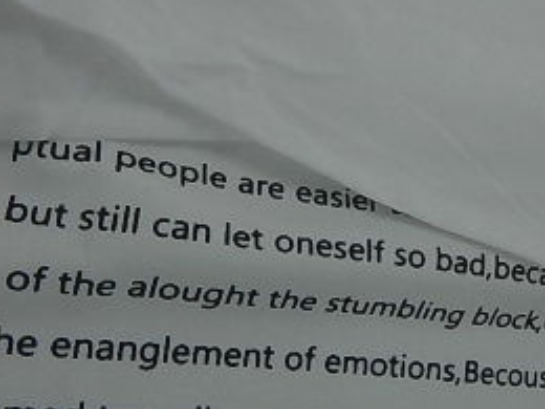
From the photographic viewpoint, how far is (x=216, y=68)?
13.79 inches

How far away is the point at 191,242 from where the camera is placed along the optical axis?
0.34 meters

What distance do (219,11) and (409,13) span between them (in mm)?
75

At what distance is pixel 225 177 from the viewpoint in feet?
1.15

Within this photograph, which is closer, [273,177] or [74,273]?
[74,273]

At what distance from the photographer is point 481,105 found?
379 mm

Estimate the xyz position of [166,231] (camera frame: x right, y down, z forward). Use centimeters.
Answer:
(-3.5, 0.9, 34.1)

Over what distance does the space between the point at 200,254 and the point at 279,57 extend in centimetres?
7.7

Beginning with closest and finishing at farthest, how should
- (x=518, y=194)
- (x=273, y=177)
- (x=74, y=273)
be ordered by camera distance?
(x=74, y=273), (x=273, y=177), (x=518, y=194)

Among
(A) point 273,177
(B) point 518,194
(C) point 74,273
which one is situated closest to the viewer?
(C) point 74,273

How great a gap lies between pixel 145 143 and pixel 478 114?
0.13 m

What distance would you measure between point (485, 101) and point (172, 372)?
0.16 m

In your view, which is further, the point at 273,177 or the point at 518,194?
the point at 518,194

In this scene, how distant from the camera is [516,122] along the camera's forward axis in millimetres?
383

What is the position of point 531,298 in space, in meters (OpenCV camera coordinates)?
(0.103, 0.038, 0.381)

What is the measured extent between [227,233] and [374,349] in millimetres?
71

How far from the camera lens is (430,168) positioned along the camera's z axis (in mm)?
371

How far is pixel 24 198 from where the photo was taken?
1.081 ft

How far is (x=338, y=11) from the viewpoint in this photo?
0.36 m

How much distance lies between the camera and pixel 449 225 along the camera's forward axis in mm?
371

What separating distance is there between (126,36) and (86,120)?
0.105ft

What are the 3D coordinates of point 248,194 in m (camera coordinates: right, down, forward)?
(-0.008, -0.004, 0.352)
